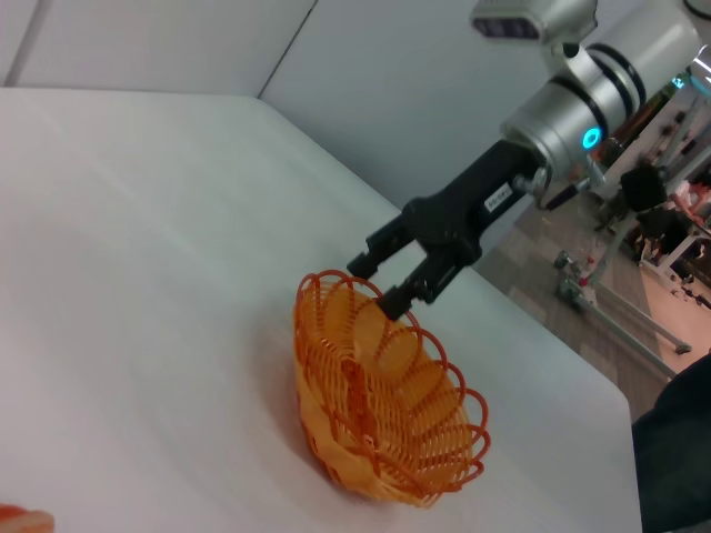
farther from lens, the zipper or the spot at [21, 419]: not in view
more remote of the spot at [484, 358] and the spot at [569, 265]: the spot at [569, 265]
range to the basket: 0.440 m
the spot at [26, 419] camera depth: 0.298 m
